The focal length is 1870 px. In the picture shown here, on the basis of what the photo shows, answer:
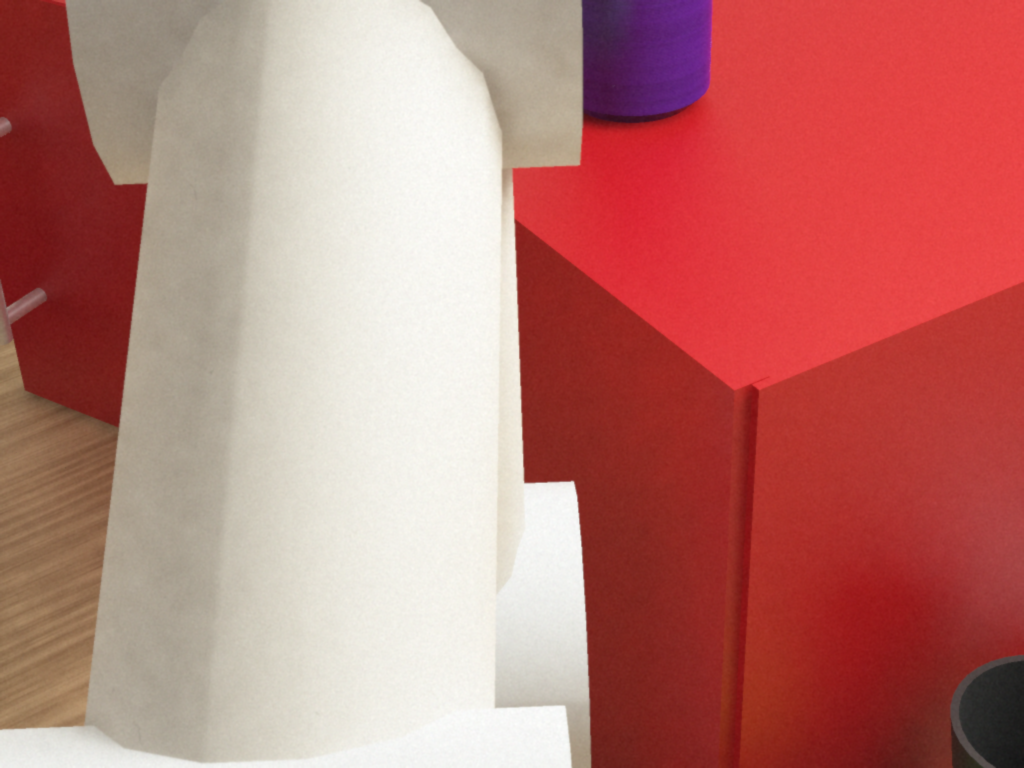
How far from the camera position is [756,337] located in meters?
0.596

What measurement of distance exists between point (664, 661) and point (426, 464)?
327 mm

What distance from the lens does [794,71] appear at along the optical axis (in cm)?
75.2

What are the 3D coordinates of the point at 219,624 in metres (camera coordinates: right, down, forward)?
(-0.053, 0.044, 0.342)

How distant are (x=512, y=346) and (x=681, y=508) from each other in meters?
0.131

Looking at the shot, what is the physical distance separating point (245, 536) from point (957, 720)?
39.5 cm

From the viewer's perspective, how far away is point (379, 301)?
378 millimetres

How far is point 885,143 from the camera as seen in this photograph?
27.55 inches

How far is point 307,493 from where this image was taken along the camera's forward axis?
0.354 m

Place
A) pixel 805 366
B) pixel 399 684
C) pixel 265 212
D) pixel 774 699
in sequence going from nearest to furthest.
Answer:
pixel 399 684 < pixel 265 212 < pixel 805 366 < pixel 774 699

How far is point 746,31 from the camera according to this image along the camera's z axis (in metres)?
0.785

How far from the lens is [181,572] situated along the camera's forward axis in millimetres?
351

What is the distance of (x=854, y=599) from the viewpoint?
65.5cm

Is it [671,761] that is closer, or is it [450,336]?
[450,336]

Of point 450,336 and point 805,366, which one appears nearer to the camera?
point 450,336

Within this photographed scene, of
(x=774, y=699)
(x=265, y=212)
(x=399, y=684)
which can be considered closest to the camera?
(x=399, y=684)

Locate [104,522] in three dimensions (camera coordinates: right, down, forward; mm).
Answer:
(-199, 68, 916)

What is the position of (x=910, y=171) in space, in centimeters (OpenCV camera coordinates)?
(14.5, -7.7, 68.2)

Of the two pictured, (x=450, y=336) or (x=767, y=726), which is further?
(x=767, y=726)

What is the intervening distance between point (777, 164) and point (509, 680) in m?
0.241

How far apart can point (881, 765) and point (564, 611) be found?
22.6 centimetres

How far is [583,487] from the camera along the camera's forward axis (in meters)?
0.686

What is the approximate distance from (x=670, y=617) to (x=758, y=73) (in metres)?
0.230
